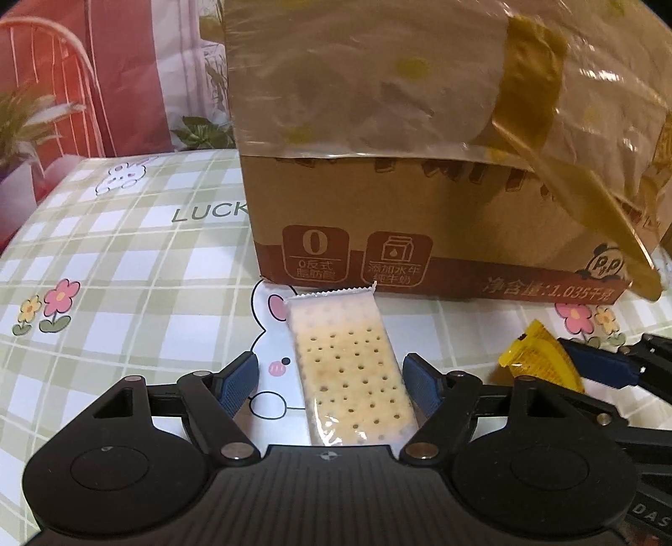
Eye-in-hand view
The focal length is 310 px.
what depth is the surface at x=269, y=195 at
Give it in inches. approx. 6 in
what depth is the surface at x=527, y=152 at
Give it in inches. approx. 4 in
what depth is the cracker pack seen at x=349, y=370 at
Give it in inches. approx. 6 in
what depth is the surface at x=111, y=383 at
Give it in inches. approx. 6 in
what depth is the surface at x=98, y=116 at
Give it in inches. approx. 13 in
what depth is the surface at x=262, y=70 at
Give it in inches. approx. 4 in
